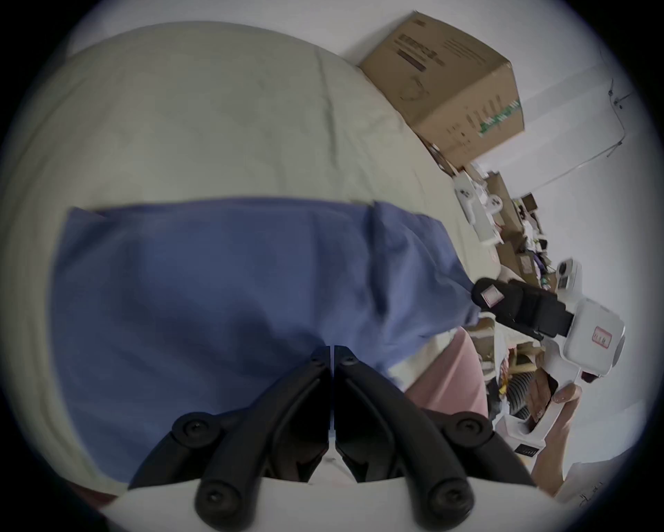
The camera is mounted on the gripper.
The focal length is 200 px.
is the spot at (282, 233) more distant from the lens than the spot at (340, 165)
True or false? False.
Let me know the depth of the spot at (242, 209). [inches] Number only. 4.8
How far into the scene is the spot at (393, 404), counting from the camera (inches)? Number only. 2.2
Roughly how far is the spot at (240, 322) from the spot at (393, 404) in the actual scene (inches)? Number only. 3.5
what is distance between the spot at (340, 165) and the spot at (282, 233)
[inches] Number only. 5.0
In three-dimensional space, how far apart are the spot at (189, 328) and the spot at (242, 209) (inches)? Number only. 3.3
